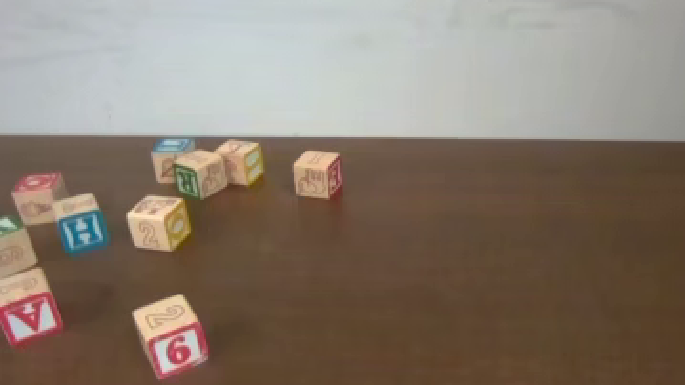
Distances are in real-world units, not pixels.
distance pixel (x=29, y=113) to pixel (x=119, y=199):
221 mm
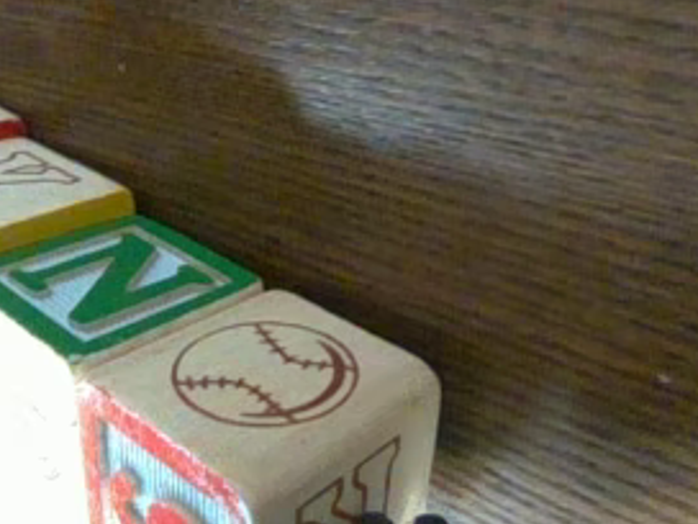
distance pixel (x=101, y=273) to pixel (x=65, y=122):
41 mm
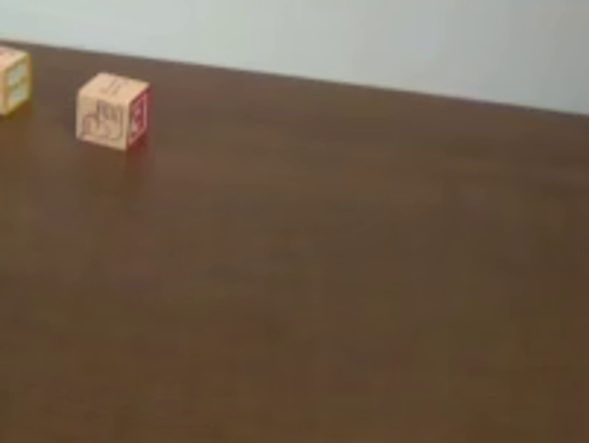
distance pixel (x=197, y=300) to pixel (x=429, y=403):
104 mm
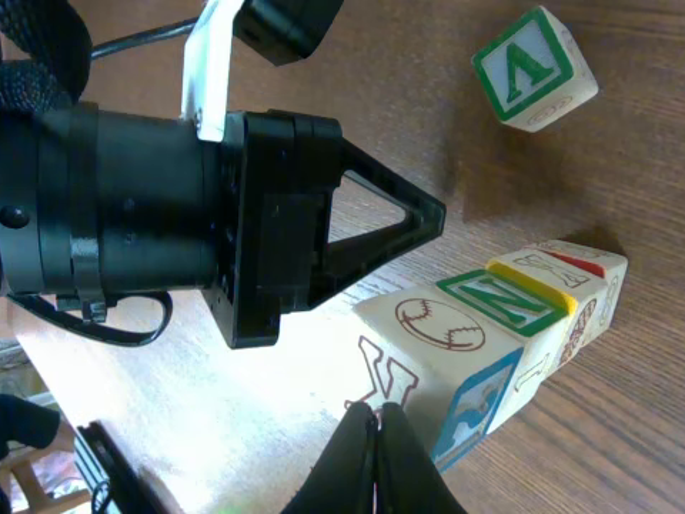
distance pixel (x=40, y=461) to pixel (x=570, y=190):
2096 mm
